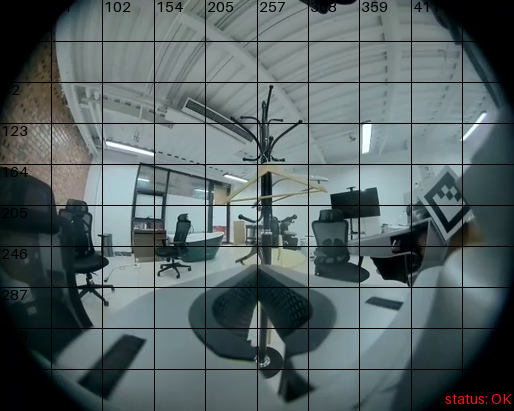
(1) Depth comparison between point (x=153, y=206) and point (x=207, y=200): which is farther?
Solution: point (x=207, y=200)
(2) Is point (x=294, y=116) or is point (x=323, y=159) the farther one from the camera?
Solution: point (x=323, y=159)
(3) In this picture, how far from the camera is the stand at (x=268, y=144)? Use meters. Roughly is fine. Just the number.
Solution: 0.6
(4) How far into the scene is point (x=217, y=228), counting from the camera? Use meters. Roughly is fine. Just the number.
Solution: 5.6
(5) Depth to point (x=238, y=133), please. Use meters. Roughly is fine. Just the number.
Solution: 2.5
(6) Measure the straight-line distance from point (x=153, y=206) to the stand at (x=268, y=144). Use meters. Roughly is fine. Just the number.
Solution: 4.8
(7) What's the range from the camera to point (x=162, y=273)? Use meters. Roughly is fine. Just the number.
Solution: 2.1
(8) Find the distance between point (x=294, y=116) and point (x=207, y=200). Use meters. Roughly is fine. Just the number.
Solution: 4.8
